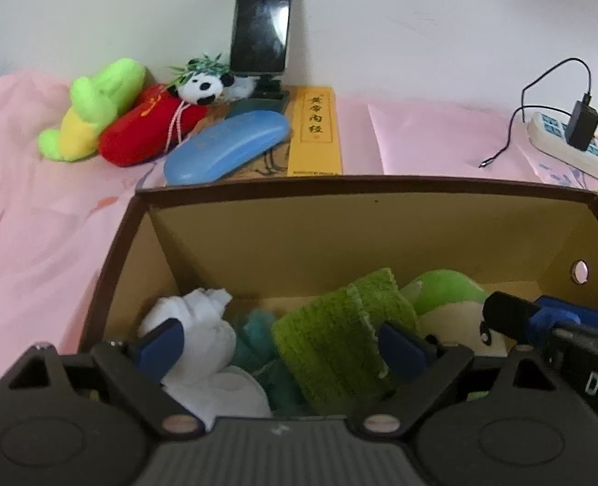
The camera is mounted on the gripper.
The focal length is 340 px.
The camera is separated from the pink floral cloth at (19, 220) by 29.1 cm.
Measured from the camera, the red plush at (148, 128) is 34.8 cm away.
The camera is separated from the small panda at (203, 89) by 36.9 cm.
The estimated distance from the open cardboard box at (364, 229) to the point at (153, 149) is 28.1 cm.
The distance between the lens and the white rolled cloth at (198, 331) is 15.8 cm.
Relative to the camera, the yellow book at (316, 133) sits at a depth of 37.6 cm.
Of the point at (403, 205) and the green-and-yellow plush at (97, 110), the one farther from the camera is the green-and-yellow plush at (97, 110).
